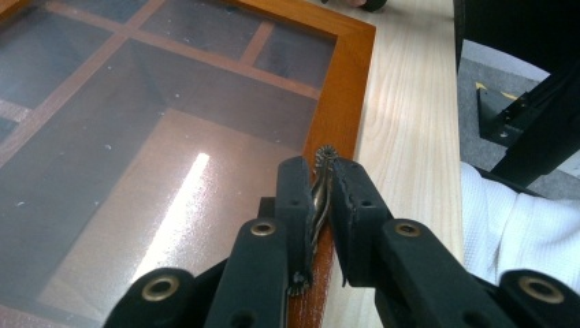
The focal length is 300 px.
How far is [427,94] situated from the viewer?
25.8cm

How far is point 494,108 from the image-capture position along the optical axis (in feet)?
4.430

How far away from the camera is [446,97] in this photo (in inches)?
10.30

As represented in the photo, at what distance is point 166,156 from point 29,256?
0.254ft

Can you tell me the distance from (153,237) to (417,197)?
164mm

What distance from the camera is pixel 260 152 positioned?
0.189m

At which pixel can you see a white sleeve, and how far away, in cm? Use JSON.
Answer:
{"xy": [506, 219], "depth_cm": 28.4}

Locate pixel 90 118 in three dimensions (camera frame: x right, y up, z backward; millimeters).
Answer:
(-121, 28, -179)

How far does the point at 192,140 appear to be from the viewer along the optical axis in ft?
0.609

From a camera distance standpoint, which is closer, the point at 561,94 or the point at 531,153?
the point at 561,94

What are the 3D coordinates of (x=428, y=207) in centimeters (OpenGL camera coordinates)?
(9.3, -2.9, -19.9)

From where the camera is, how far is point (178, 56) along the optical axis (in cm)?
21.4

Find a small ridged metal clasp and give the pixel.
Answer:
(326, 155)

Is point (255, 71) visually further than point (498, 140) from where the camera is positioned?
No

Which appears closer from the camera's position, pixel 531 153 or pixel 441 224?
pixel 441 224

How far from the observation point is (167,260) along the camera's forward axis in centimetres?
14.1

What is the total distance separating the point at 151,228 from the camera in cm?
15.2

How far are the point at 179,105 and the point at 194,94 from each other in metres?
0.013

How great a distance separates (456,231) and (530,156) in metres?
0.297
